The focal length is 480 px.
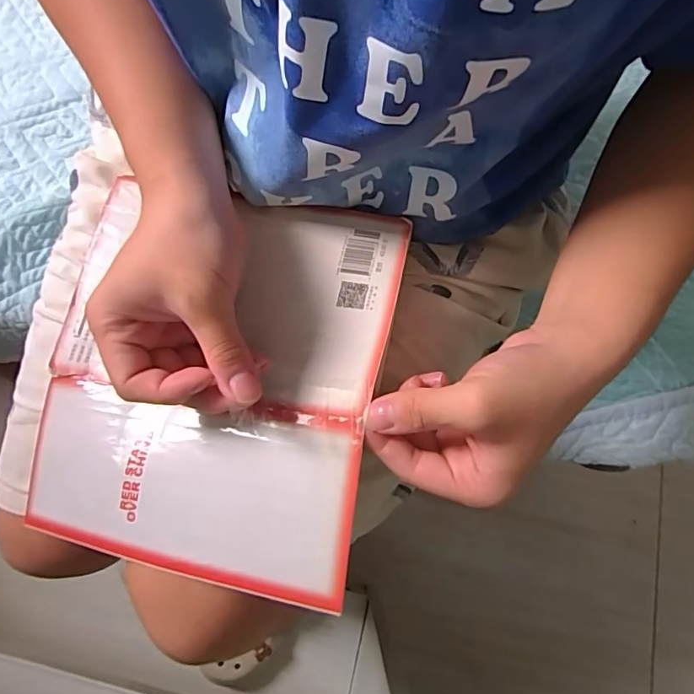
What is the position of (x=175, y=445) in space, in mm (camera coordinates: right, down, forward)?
(-98, 56, 276)

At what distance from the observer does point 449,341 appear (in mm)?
334

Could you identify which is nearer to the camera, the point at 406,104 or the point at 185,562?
the point at 406,104

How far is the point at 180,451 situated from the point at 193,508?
32 mm

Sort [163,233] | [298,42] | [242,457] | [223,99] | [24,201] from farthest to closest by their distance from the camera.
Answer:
[24,201] > [223,99] > [242,457] > [163,233] > [298,42]

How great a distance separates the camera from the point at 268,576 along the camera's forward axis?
247mm

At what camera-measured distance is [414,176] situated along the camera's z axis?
0.299 metres

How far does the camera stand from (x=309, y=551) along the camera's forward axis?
0.806 ft

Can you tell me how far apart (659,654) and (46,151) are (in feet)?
3.751

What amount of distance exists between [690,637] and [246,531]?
36.33 inches

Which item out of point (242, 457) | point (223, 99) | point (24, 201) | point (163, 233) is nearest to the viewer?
point (163, 233)

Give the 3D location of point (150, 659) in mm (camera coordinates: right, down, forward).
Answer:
(-324, 517, 802)

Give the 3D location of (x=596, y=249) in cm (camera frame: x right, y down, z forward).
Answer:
(13.6, -5.3, 25.7)

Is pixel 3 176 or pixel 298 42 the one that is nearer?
pixel 298 42

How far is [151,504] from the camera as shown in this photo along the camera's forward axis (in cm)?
27.4

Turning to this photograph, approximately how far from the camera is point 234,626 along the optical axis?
26.9 centimetres

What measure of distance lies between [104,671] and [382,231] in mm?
855

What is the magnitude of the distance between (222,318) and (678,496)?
3.138 feet

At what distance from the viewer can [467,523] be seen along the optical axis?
0.873 meters

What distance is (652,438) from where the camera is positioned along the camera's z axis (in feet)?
1.390

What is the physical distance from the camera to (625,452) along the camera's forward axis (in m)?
0.424

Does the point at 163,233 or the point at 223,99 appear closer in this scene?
the point at 163,233

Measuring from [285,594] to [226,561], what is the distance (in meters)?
0.036
